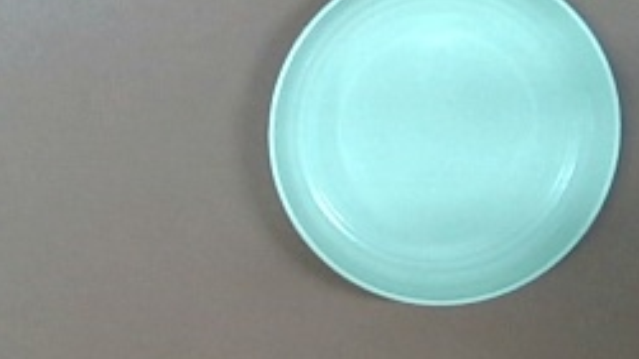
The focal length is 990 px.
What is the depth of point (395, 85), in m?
0.537
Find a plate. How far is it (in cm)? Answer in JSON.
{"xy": [446, 98], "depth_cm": 53.7}
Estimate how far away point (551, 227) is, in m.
0.533
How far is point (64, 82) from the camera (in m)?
0.546
